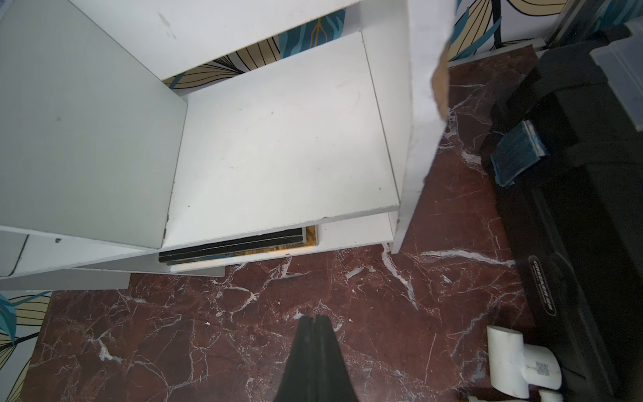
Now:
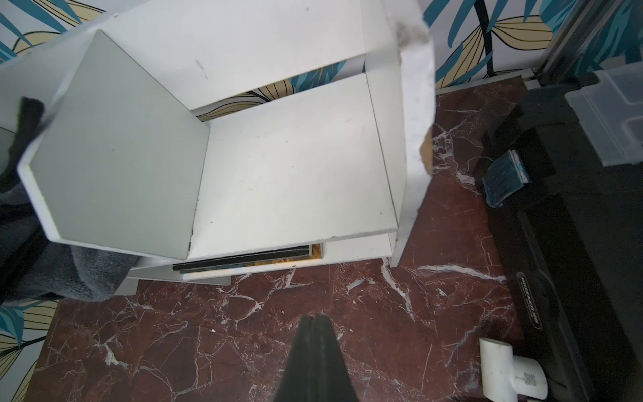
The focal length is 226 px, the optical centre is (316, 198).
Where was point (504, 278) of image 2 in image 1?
[514, 263]
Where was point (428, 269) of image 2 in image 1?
[431, 255]
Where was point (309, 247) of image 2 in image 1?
[303, 233]
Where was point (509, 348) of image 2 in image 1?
[520, 336]
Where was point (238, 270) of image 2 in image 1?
[229, 260]
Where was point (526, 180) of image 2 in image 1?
[543, 153]
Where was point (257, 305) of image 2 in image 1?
[253, 296]
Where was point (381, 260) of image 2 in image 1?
[381, 247]
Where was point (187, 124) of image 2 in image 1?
[159, 97]
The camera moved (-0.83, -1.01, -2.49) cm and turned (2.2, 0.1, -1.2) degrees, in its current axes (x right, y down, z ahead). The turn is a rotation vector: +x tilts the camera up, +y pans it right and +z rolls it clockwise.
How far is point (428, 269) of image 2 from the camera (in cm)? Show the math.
Same point in image 1: (431, 255)
Lens distortion: small
With the camera's turn undone = (431, 255) rotated by (-2.2, -0.1, 1.2) degrees = (430, 267)
Parallax in x = 430 - 428 = 2 px, too small to triangulate
Estimated depth: about 37.1 cm
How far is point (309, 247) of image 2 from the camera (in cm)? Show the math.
Same point in image 1: (303, 233)
Lens distortion: small
With the camera's turn undone = (303, 233) rotated by (-2.2, -0.1, 1.2) degrees = (302, 242)
Parallax in x = 302 - 309 = -7 px, too small to triangulate
Estimated depth: about 29.1 cm
